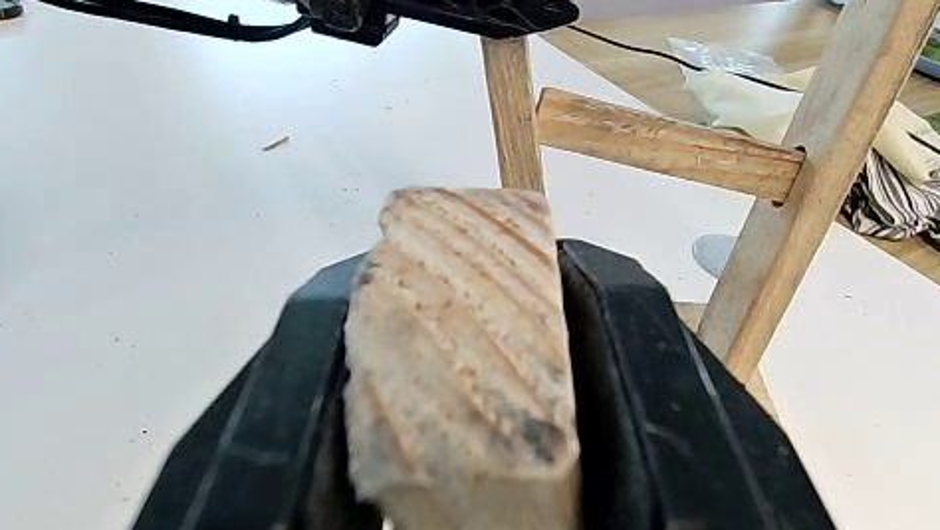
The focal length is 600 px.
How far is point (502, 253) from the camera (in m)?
0.075
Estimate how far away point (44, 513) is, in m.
0.253
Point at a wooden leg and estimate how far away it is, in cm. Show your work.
Pixel: (463, 439)
Edges: (349, 462), (576, 434)
Span in the image = √((576 − 349)² + (462 − 434)²) = 229 px
Real span ≈ 2.3 cm
Distance = focal length × real span ÷ span in the image = 600 × 2.3 ÷ 229 = 6.0 cm
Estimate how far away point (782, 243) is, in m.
0.212
